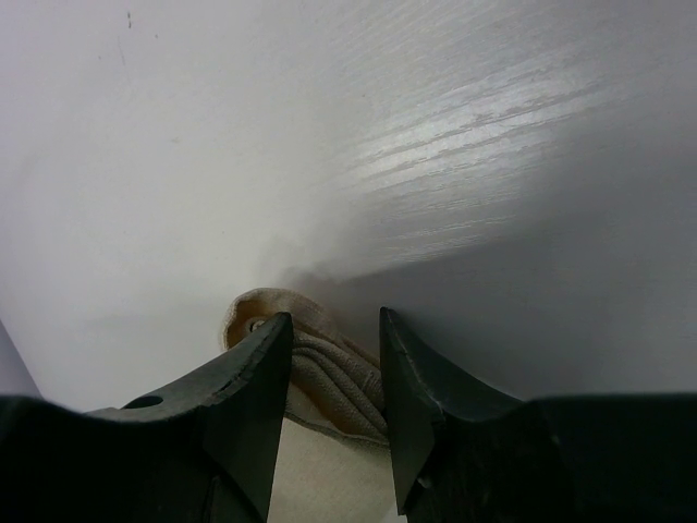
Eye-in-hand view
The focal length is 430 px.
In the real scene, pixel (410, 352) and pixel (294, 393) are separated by 5 cm, point to point.
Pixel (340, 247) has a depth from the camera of 15 cm.
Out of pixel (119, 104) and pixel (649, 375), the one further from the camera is pixel (119, 104).
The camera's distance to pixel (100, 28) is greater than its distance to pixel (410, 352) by 8 cm.
